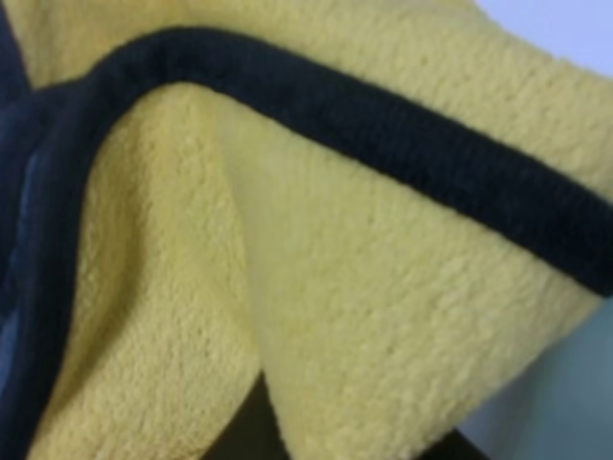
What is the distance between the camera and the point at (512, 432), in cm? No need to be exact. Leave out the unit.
20
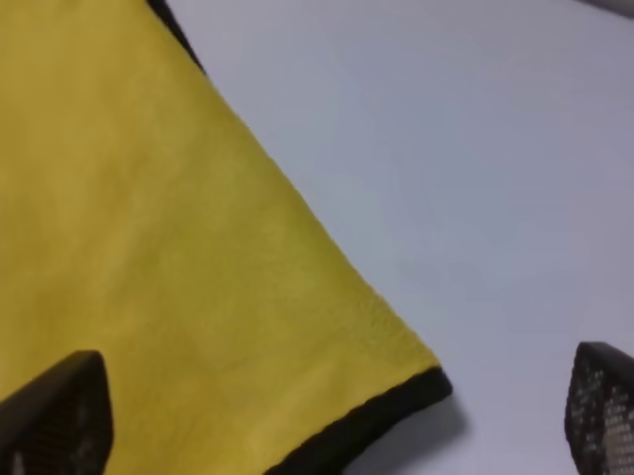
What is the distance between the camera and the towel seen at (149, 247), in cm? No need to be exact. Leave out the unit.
25
